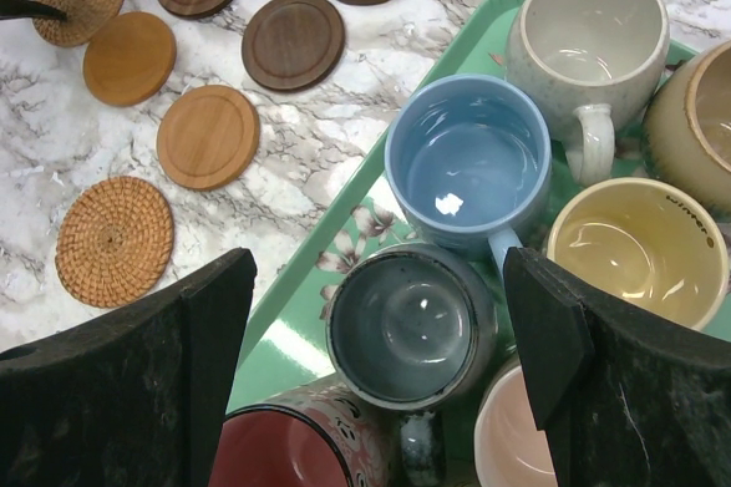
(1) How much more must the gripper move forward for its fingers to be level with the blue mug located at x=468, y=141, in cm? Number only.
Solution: 17.0
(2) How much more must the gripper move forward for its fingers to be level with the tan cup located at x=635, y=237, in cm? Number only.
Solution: 9.3
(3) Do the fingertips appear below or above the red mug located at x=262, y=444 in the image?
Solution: above
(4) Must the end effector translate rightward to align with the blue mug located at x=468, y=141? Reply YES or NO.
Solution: YES
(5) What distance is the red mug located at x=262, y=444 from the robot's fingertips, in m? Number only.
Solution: 0.185
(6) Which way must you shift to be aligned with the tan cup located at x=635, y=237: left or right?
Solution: right
